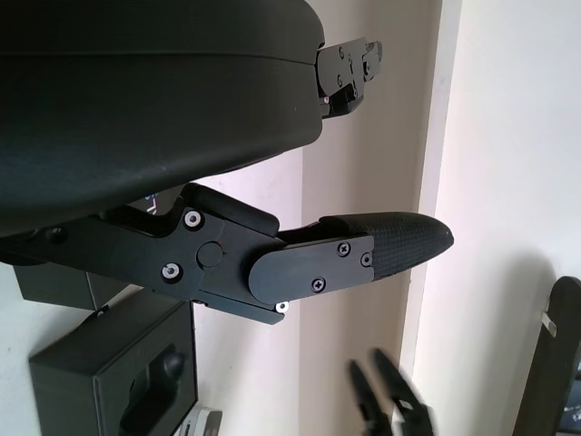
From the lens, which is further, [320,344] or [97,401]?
[320,344]

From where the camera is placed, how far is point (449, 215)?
1.293 feet

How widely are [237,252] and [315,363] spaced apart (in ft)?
1.704

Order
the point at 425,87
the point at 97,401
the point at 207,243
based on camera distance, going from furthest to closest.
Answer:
1. the point at 425,87
2. the point at 97,401
3. the point at 207,243

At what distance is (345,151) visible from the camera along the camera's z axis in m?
0.424

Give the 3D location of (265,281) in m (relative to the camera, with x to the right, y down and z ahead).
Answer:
(-0.006, 0.016, 0.084)

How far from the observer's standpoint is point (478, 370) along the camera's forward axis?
18.09 inches

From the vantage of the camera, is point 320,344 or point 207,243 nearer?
point 207,243

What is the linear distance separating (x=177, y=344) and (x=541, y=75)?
1.362ft

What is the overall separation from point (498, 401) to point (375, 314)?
8.39 inches

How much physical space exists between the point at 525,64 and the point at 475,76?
5.1cm

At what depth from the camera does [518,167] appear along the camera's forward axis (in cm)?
38.3

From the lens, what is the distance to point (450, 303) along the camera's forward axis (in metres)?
0.428

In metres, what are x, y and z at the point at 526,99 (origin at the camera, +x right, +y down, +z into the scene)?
(0.243, -0.117, 0.364)

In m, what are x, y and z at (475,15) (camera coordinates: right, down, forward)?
(0.179, -0.190, 0.341)

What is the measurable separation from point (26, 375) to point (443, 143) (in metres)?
0.367

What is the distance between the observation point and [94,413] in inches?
5.83

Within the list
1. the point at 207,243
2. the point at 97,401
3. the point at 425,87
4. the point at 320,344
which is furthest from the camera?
the point at 320,344

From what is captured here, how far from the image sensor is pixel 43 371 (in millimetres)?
149

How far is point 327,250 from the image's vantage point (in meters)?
0.089

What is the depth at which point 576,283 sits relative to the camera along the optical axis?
0.384 m

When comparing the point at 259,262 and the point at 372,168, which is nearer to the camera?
the point at 259,262

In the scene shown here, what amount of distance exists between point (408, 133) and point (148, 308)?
1.034ft
